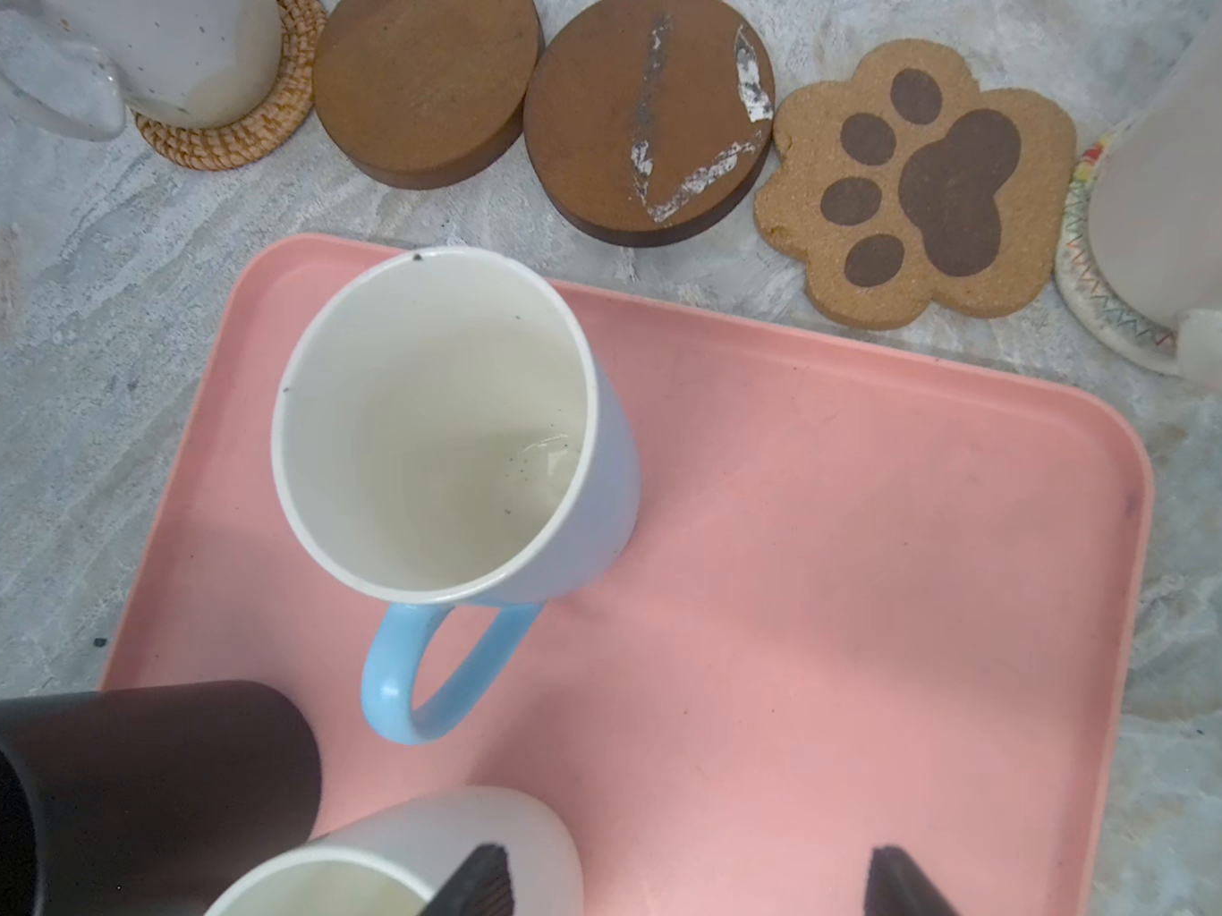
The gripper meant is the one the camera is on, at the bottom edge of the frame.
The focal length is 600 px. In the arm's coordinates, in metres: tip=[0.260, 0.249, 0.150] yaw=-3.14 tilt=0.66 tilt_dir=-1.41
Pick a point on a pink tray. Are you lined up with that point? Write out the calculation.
Pink tray: pixel (836, 668)
Where the gripper would land if lowered straight down: (739, 753)
Gap right in the image ≈ 0.037 m
Gap up in the image ≈ 0.030 m
Image right, in the arm's axes = (cos(yaw), sin(yaw)) = (cos(-3.14), sin(-3.14)) = (-1.000, -0.002)
Image up, in the arm's axes = (-sin(yaw), cos(yaw)) = (0.002, -1.000)
Move = gap right × image right + gap up × image up = 0.037 × (-1.000, -0.002) + 0.030 × (0.002, -1.000) = (-0.037, -0.030) m
New position = tip + move = (0.260, 0.249) + (-0.037, -0.030) = (0.223, 0.219) m
Distance to move = √((-0.037)² + (-0.030)²) = 0.048 m
Lined up (within 0.02 m)? 0.048 ≥ 0.02, so no
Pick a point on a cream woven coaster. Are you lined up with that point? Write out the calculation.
Cream woven coaster: pixel (223, 147)
Where the gripper would land if lowered straight down: (739, 753)
Gap right in the image ≈ -0.248 m
Gap up in the image ≈ 0.257 m
Image right, in the arm's axes = (cos(yaw), sin(yaw)) = (cos(-3.14), sin(-3.14)) = (-1.000, -0.002)
Image up, in the arm's axes = (-sin(yaw), cos(yaw)) = (0.002, -1.000)
Move = gap right × image right + gap up × image up = -0.248 × (-1.000, -0.002) + 0.257 × (0.002, -1.000) = (0.249, -0.257) m
New position = tip + move = (0.260, 0.249) + (0.249, -0.257) = (0.509, -0.008) m
Distance to move = √(0.249² + (-0.257)²) = 0.358 m
Lined up (within 0.02 m)? 0.358 ≥ 0.02, so no
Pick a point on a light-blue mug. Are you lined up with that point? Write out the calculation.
Light-blue mug: pixel (389, 467)
Where the gripper would land if lowered straight down: (739, 753)
Gap right in the image ≈ -0.102 m
Gap up in the image ≈ 0.084 m
Image right, in the arm's axes = (cos(yaw), sin(yaw)) = (cos(-3.14), sin(-3.14)) = (-1.000, -0.002)
Image up, in the arm's axes = (-sin(yaw), cos(yaw)) = (0.002, -1.000)
Move = gap right × image right + gap up × image up = -0.102 × (-1.000, -0.002) + 0.084 × (0.002, -1.000) = (0.102, -0.084) m
New position = tip + move = (0.260, 0.249) + (0.102, -0.084) = (0.362, 0.165) m
Distance to move = √(0.102² + (-0.084)²) = 0.132 m
Lined up (within 0.02 m)? 0.132 ≥ 0.02, so no
